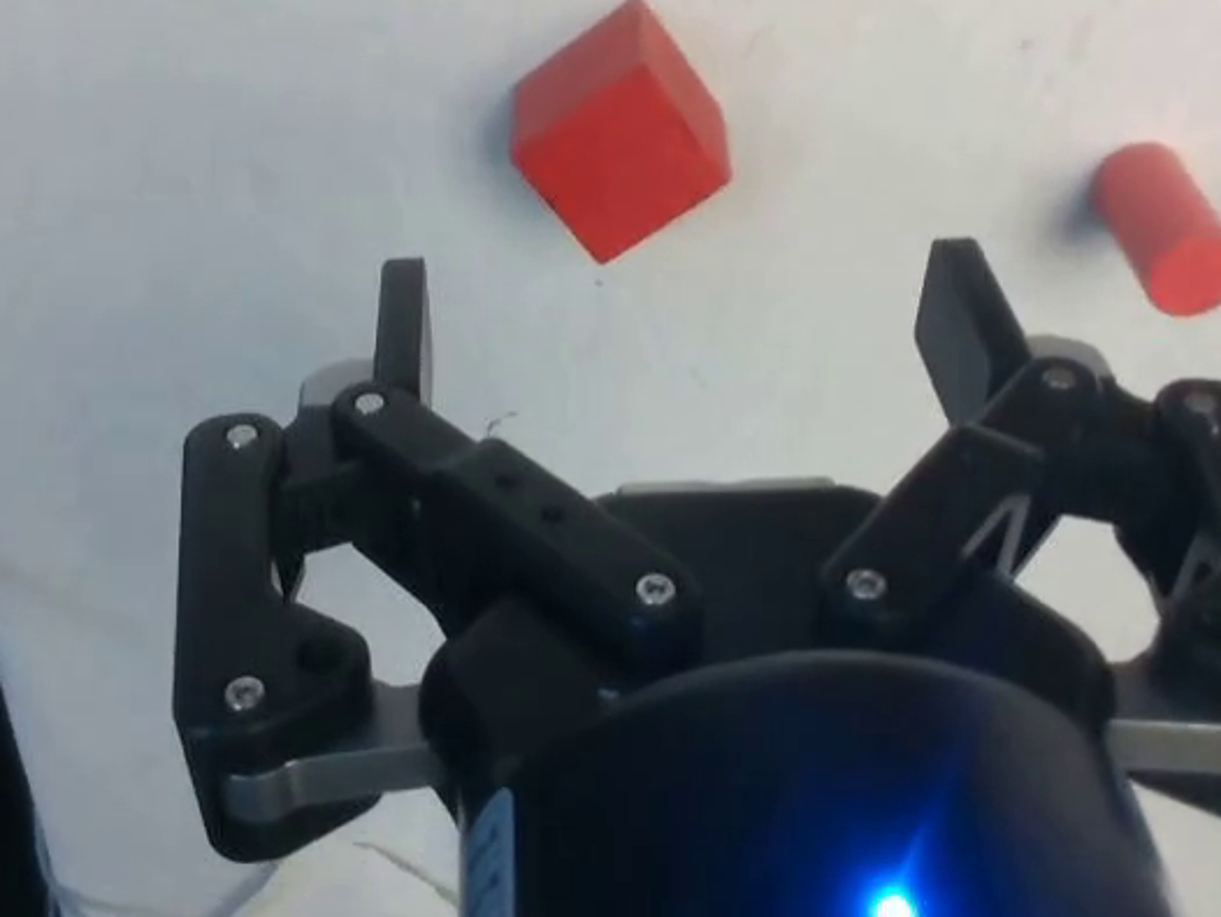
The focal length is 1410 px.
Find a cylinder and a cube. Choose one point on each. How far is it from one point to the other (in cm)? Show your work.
Cylinder: pixel (1166, 226), depth ~ 42.9 cm
Cube: pixel (618, 124), depth ~ 41.2 cm
Gap in the image plane ~ 16.8 cm
Depth gap = 42.9 - 41.2 = 1.7 cm
Distance = sqrt(gap in the image plane**2 + depth gap**2) = sqrt(16.8**2 + 1.7**2) = 16.9 cm
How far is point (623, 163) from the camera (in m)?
0.42
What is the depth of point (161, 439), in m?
0.57
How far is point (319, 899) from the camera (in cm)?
76.8
